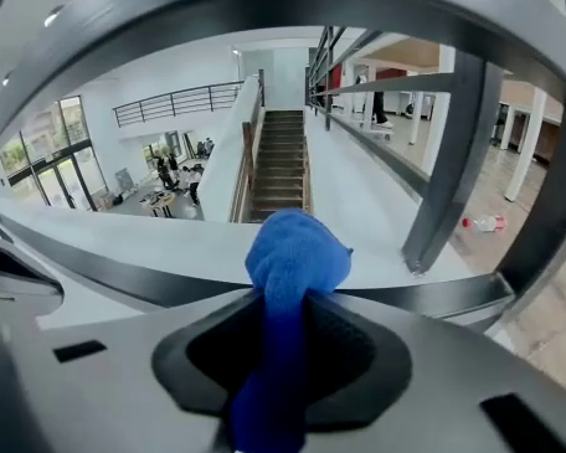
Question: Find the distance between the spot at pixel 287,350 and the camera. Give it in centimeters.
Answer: Around 11 centimeters.

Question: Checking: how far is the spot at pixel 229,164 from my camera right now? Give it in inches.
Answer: Around 123 inches.

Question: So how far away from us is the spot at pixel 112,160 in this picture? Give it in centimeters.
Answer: Around 570 centimeters.

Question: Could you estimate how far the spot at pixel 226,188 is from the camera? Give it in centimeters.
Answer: Around 309 centimeters.

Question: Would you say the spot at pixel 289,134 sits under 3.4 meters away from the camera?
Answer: Nope.

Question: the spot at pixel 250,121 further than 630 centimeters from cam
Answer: Nope.

